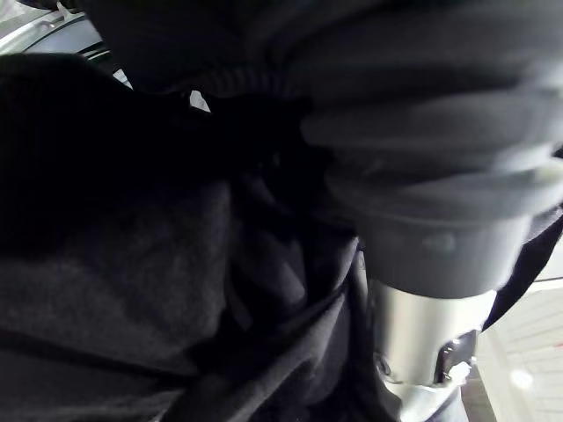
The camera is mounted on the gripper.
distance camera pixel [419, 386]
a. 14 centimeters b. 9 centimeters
b.
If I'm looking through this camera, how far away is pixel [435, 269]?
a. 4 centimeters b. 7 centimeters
b.
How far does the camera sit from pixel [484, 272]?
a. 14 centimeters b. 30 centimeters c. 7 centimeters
c.
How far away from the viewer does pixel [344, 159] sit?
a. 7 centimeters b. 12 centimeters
a.
